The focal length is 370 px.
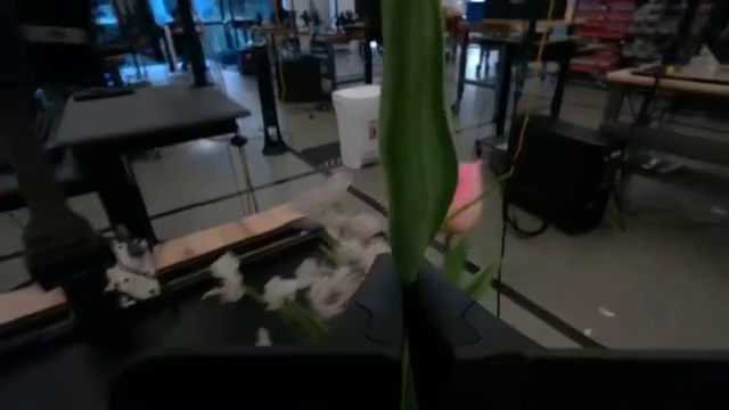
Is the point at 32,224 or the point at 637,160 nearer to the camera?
the point at 32,224

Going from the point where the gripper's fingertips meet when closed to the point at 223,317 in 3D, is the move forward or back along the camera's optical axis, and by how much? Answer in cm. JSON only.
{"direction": "forward", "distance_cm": 43.0}

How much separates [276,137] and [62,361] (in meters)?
3.095

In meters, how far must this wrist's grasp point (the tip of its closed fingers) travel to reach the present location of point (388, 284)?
0.027

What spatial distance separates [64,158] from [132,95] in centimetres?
35.4

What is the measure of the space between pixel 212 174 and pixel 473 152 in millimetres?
2186

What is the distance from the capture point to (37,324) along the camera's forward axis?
0.515 m

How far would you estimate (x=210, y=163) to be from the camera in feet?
10.114

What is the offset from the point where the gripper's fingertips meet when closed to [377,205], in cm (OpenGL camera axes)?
(5.4, 2.8, -237.1)

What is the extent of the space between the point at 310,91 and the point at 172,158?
203.4cm

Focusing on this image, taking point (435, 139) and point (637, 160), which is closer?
point (435, 139)

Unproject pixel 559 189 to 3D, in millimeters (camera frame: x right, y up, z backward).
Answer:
(1056, 96, -2028)

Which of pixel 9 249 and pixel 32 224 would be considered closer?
pixel 32 224

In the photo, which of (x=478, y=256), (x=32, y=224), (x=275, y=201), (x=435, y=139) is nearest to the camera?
(x=435, y=139)

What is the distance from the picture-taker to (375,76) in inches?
190.55

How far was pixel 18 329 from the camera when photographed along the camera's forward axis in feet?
1.658

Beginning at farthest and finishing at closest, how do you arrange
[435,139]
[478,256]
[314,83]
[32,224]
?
[314,83] → [478,256] → [32,224] → [435,139]

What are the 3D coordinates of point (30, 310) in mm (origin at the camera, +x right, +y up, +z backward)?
(-497, -152, -539)

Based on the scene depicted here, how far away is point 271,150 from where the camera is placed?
10.861ft

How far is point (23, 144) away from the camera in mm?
480

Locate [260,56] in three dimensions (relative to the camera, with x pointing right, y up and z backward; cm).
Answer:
(-92.7, 129.7, -317.1)

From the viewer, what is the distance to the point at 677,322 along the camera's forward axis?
4.880ft

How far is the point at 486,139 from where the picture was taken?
3243 millimetres

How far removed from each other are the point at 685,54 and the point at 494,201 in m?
1.328

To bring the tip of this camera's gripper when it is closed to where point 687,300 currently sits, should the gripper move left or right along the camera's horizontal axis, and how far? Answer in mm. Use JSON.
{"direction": "right", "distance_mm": 1379}

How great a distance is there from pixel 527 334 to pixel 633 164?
1.396 m

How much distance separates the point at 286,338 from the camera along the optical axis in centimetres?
50.5
